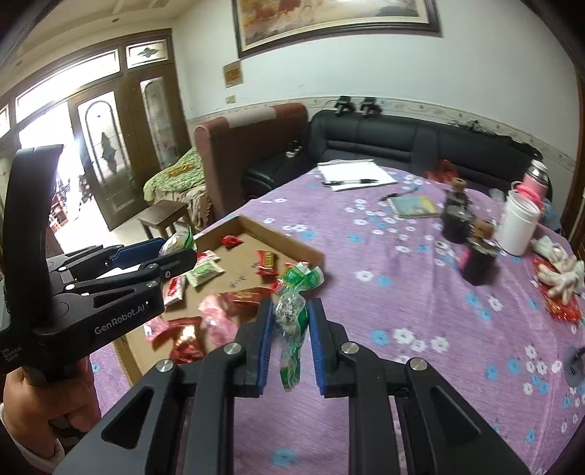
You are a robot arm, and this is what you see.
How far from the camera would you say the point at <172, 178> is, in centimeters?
201.8cm
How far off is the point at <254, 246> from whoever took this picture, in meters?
0.394m
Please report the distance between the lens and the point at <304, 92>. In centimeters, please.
161.9cm
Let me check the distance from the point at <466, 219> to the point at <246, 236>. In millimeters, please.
416mm
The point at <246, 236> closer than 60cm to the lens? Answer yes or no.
Yes
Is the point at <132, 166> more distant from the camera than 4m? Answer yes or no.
No
